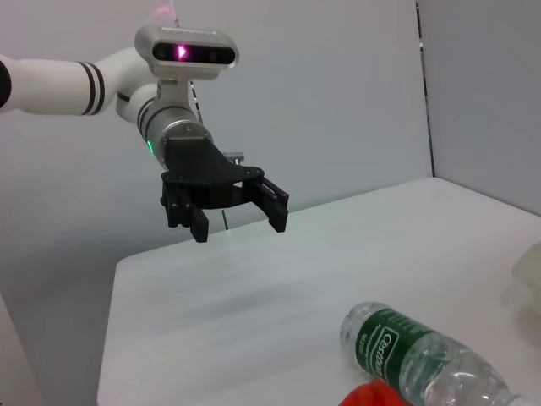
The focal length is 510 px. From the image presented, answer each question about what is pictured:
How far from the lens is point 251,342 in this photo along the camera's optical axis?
550mm

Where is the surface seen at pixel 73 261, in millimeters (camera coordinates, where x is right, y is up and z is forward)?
(-342, -98, 872)

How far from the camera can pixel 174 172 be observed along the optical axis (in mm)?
427

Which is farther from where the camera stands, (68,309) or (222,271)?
(68,309)

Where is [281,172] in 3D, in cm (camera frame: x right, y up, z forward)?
(0.9, 5.7, 90.8)

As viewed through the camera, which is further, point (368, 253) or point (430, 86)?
point (430, 86)

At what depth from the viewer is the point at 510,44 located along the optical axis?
680 mm

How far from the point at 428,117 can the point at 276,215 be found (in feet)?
1.955

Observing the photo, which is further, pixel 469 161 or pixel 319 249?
pixel 469 161

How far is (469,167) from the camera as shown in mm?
854

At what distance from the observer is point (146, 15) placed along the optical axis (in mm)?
781

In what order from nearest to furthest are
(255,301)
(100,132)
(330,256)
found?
(255,301) → (330,256) → (100,132)

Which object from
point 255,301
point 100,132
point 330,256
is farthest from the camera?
point 100,132

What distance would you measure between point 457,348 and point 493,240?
323 mm

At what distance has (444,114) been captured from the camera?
34.74 inches

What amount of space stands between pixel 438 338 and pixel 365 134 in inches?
22.36

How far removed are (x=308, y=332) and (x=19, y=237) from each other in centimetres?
54.6

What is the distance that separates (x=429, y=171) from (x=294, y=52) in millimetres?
343

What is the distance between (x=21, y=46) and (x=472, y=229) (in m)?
0.701

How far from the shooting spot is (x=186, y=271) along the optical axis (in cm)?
76.3

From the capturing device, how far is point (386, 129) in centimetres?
92.5

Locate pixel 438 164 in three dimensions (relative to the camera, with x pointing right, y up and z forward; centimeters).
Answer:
(29.9, 7.3, 94.9)

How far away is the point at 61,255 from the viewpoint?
86.4 centimetres
